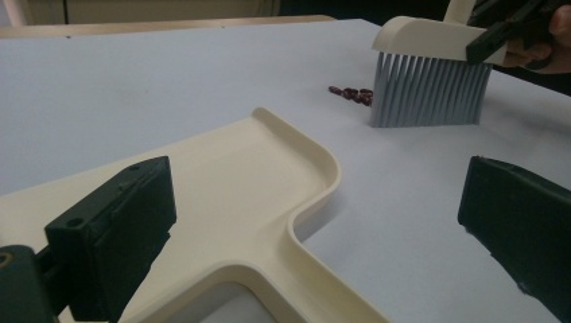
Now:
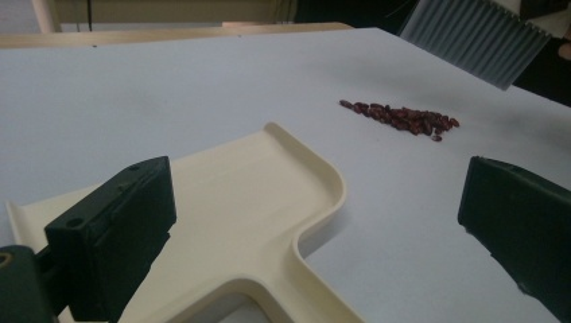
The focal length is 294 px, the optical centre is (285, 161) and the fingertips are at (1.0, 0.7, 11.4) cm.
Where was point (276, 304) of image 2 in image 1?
[273, 290]
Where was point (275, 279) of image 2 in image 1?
[270, 264]
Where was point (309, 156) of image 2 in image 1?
[300, 140]
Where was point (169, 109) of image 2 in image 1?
[150, 98]
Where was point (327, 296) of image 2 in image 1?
[328, 280]
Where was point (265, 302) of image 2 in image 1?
[260, 288]
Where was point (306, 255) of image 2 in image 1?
[303, 238]
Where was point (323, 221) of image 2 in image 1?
[319, 203]
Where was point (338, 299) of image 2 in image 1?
[340, 282]
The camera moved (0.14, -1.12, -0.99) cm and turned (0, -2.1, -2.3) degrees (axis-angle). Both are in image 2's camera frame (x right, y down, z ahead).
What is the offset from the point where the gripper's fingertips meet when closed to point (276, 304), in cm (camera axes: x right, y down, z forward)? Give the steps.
Same point in image 1: (273, 290)
Lens distortion: small, but the parallax is too slight for a reliable depth
Depth by eye ≈ 13.3 cm
Right of the camera = (x − centre x) × depth ÷ focal length = (276 − 285) × 13.3 ÷ 294 = -0.4 cm
Down from the camera = (y − centre y) × depth ÷ focal length = (304 − 161) × 13.3 ÷ 294 = 6.5 cm
From the fingertips = (right, down, depth) − fingertips = (-0.4, 6.5, 13.3) − (1.0, 0.7, 11.4) = (-1.4, 5.8, 1.9) cm
Would the fingertips close on that exact spot? no
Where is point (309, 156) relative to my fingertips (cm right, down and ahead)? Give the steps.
Same point in image 1: (300, 140)
Lens distortion: small
With the camera's turn undone = (300, 140) rotated by (0, 2.1, 2.3) degrees = (312, 141)
Parallax in y = 141 − 156 = -15 px
Pixels from centre = 141 − 161 = -20 px
Depth = (focal length × move down − pixels from centre × move ahead) ÷ parallax = (294 × (-1.12) − (-20) × (-0.99)) ÷ (-15) = (-329.28 − 19.8) ÷ (-15) = -349.08 ÷ (-15) = 23.3 cm
Right of the camera = (x − centre x) × depth ÷ focal length = (309 − 285) × 23.3 ÷ 294 = 1.9 cm
Down from the camera = (y − centre y) × depth ÷ focal length = (156 − 161) × 23.3 ÷ 294 = -0.4 cm
From the fingertips = (right, down, depth) − fingertips = (1.9, -0.4, 23.3) − (1.0, 0.7, 11.4) = (0.9, -1.1, 11.9) cm
Would the fingertips close on that exact spot? no
